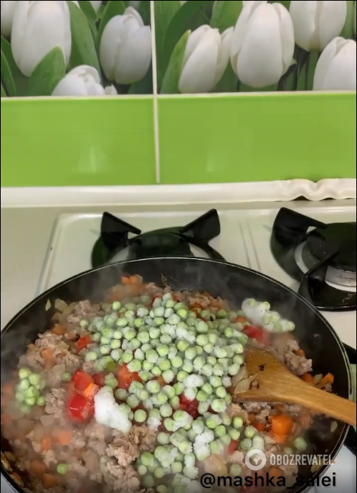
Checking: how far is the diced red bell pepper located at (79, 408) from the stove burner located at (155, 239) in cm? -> 22 cm
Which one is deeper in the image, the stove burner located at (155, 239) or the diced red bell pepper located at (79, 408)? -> the stove burner
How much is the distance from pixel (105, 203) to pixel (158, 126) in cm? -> 11 cm
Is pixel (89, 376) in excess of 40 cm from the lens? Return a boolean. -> true
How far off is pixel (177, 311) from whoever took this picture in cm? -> 66 cm
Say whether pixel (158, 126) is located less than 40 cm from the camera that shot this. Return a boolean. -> false
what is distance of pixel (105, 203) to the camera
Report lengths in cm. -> 86 cm
